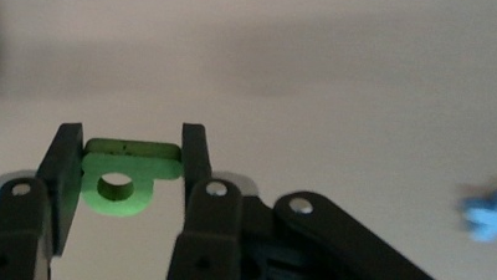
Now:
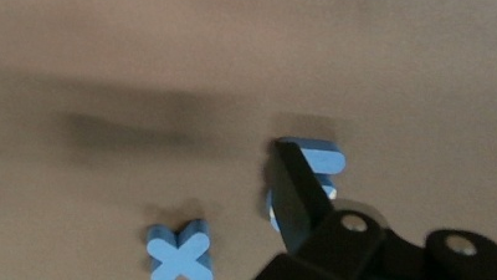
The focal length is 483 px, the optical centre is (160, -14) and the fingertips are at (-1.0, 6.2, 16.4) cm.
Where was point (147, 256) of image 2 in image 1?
[465, 221]
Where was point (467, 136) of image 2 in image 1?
out of view
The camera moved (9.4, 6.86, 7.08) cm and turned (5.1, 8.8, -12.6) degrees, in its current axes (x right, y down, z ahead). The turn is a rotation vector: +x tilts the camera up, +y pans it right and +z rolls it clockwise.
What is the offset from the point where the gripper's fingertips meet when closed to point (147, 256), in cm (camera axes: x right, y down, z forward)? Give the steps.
Match in image 1: (465, 221)
Lens distortion: small
Without the rotation = (465, 221) rotated by (-5.1, -8.8, 12.6) degrees = (323, 310)
Parallax in x = 323 - 147 = 176 px
Pixels from centre = 323 - 160 = 163 px
Depth = (focal length × move right - pixels from centre × move ahead) / parallax = (483 × 9.4 - 163 × 7.08) / 176 = (4540.2 - 1154.04) / 176 = 3386.16 / 176 = 19.2 cm
Right of the camera = (x - centre x) × depth / focal length = (147 - 160) × 19.2 / 483 = -0.5 cm
Down from the camera = (y - centre y) × depth / focal length = (256 - (-14)) × 19.2 / 483 = 10.7 cm
Offset = (right, down, depth) - fingertips = (-0.5, 10.7, 19.2) - (-1.0, 6.2, 16.4) = (0.5, 4.5, 2.8) cm
Would closing now pinch that exact spot? no
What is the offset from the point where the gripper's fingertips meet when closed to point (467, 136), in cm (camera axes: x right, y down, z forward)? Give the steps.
Match in image 1: out of view, so can't triangulate
Depth ≈ 18.0 cm
Right of the camera ≈ 11.6 cm
Down from the camera ≈ 5.6 cm
Offset = (right, down, depth) - fingertips = (11.6, 5.6, 18.0) - (-1.0, 6.2, 16.4) = (12.6, -0.6, 1.6) cm
Would closing now pinch that exact spot? no
